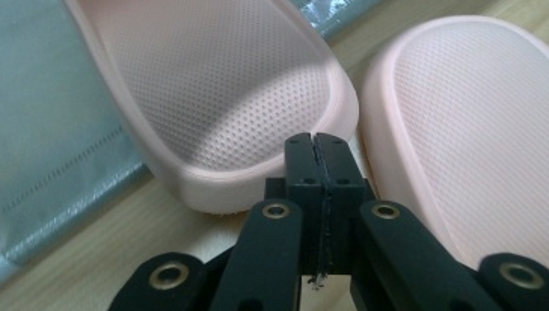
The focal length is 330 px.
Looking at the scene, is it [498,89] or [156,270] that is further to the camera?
[498,89]

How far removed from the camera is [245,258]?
62 millimetres

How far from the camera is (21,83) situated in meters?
0.183

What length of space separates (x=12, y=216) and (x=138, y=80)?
8.5 cm

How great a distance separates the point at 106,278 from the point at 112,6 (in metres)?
0.121

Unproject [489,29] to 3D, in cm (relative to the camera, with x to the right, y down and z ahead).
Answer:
(9.1, -5.3, 13.5)

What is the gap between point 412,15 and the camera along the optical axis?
0.179 m

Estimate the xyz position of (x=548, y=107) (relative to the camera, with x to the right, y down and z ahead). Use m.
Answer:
(0.103, -0.018, 0.118)

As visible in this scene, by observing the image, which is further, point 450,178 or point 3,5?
point 3,5

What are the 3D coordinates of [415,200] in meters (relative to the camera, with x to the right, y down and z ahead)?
(0.048, 0.015, 0.109)

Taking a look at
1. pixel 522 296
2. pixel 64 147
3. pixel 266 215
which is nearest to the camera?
pixel 522 296

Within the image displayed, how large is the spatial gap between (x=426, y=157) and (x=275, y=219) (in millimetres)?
69

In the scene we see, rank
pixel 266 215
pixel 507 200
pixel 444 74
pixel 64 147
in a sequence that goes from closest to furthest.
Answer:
pixel 266 215
pixel 507 200
pixel 444 74
pixel 64 147

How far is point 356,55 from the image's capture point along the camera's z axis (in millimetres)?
172

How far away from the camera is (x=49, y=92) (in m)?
0.178

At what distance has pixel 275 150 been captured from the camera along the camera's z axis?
0.104m

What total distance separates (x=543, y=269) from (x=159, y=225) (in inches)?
5.23

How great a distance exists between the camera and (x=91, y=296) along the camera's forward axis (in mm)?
134

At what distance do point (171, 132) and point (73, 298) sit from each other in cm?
8.1

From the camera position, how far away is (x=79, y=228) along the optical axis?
0.147 m

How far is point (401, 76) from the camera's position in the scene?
129 mm

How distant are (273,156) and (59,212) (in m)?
0.107
